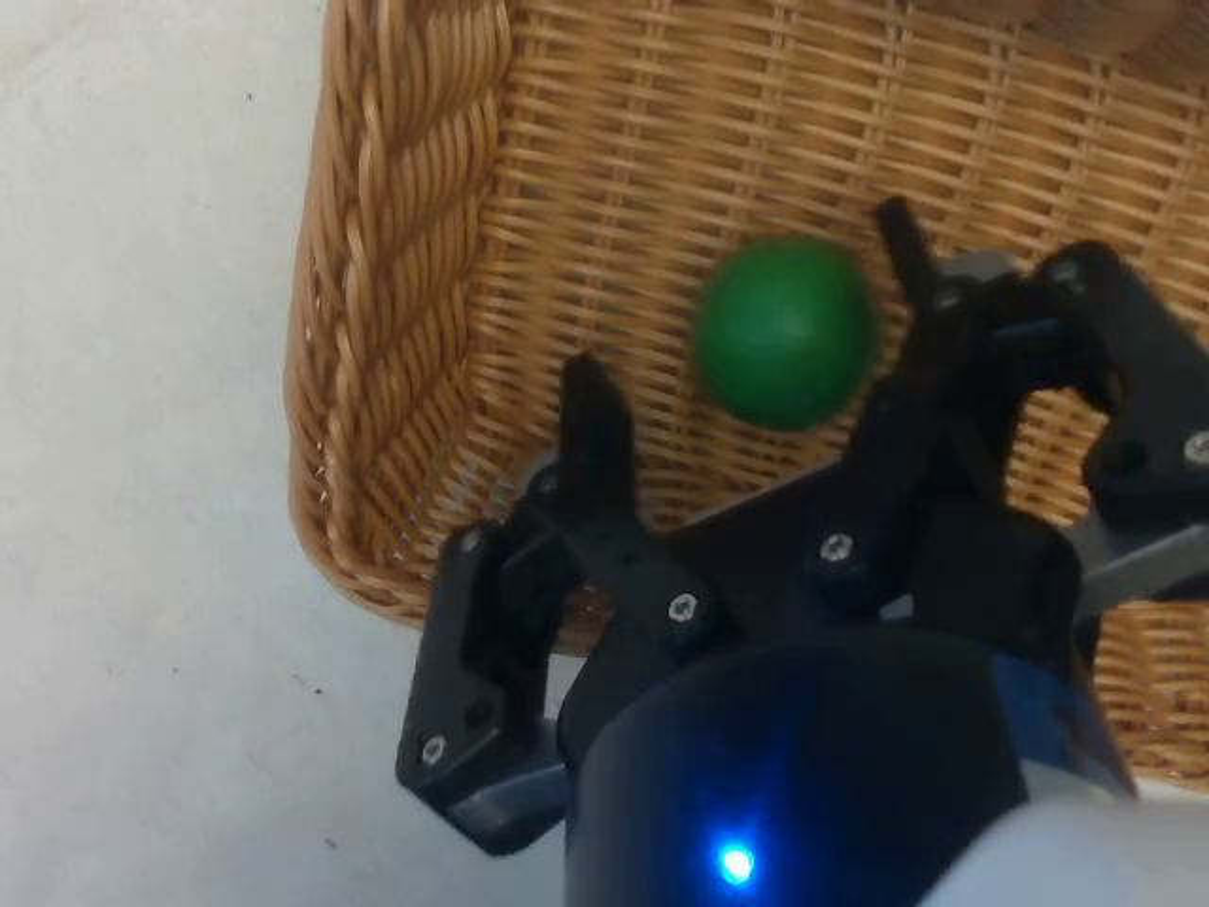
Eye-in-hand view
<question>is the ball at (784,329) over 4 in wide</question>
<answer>no</answer>
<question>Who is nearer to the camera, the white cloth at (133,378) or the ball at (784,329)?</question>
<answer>the ball</answer>
